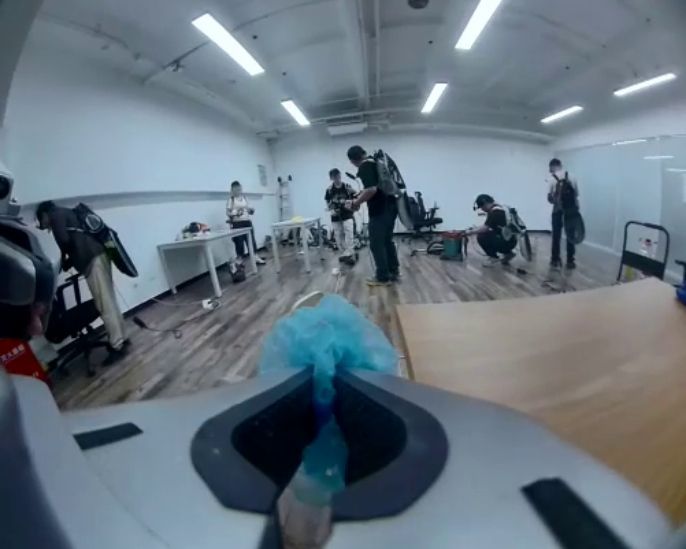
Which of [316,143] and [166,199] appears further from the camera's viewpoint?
[316,143]

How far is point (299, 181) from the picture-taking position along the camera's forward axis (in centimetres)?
536.0

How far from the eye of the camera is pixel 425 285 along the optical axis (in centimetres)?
232.1

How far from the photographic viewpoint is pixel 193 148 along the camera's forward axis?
2590 millimetres

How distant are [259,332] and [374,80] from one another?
4735mm

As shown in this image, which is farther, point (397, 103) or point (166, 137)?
point (397, 103)

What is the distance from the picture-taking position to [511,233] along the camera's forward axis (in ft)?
8.150

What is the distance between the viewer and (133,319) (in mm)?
1250

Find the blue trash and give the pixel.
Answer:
(327, 341)

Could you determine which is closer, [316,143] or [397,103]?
[397,103]

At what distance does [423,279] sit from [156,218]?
146.26 inches

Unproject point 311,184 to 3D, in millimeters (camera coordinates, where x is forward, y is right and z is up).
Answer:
(5337, -843, 2496)

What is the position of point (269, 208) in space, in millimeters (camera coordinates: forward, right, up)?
(5318, -2034, 1827)

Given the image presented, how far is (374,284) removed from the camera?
2.449 metres

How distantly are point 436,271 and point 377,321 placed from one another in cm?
149.1

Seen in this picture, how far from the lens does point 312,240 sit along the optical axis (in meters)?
5.415

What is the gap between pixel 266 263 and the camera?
3762 millimetres

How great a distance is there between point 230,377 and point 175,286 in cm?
240.7
